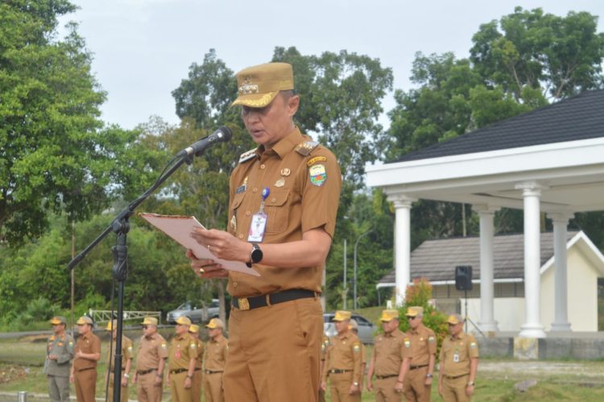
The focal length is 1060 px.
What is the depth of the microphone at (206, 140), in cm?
496.9
